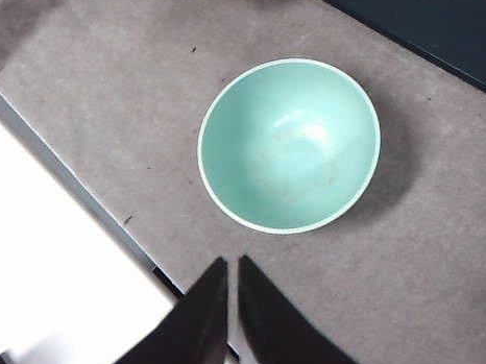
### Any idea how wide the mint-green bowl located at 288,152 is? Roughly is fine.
approximately 5 in

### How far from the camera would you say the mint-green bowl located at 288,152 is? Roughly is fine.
approximately 14 in

